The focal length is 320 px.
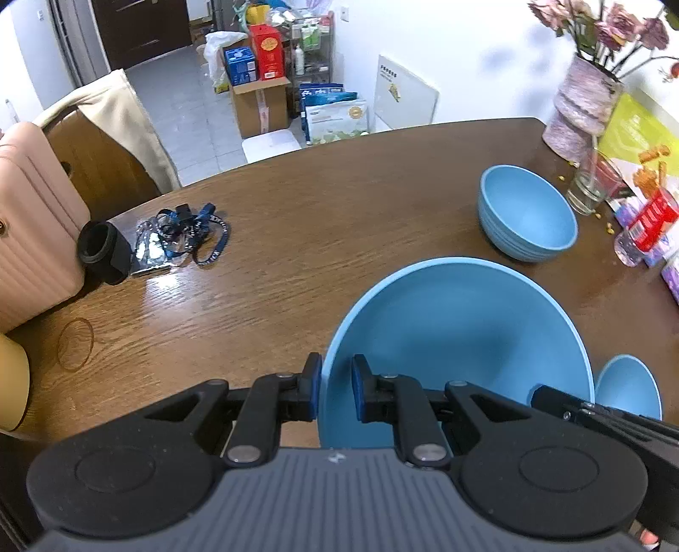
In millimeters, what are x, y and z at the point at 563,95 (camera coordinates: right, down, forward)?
(464, -389, 448)

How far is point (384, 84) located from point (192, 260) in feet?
4.204

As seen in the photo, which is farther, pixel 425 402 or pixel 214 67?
pixel 214 67

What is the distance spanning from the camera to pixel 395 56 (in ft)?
3.529

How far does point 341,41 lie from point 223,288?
170.1cm

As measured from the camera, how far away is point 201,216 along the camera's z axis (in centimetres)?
36.6

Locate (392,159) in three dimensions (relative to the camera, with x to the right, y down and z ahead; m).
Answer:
(0.085, -0.200, 0.484)

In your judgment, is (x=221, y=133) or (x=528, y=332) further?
(x=221, y=133)

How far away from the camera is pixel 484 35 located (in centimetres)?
65.2

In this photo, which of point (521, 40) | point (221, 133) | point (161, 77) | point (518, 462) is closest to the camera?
point (518, 462)

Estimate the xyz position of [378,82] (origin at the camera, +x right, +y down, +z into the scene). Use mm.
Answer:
(180, -934, 1263)

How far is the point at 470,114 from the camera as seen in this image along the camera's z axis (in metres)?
0.878

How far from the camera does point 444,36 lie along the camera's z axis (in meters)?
0.792

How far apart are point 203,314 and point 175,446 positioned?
0.305 metres

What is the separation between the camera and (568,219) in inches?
13.84

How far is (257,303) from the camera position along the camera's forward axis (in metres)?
0.346

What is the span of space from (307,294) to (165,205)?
27.3 centimetres

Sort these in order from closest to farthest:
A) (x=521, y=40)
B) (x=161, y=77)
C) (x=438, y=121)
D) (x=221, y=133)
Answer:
1. (x=521, y=40)
2. (x=438, y=121)
3. (x=221, y=133)
4. (x=161, y=77)

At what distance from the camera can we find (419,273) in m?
0.161

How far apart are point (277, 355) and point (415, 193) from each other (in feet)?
0.979

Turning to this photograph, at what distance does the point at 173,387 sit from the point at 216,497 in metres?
0.300

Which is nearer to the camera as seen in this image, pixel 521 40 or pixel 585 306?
pixel 585 306

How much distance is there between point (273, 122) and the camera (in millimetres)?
1698
